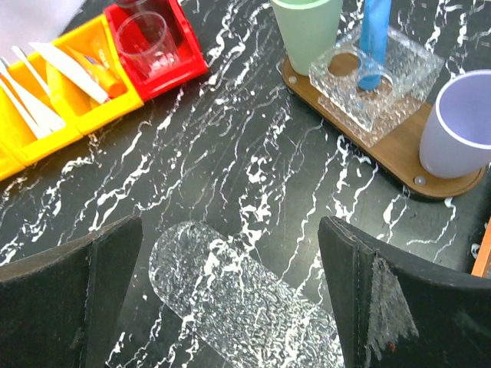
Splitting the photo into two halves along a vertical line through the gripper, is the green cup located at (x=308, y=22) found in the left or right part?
Right
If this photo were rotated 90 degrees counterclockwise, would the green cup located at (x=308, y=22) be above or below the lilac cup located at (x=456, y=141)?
Below
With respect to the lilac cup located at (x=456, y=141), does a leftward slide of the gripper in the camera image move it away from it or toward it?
Away from it
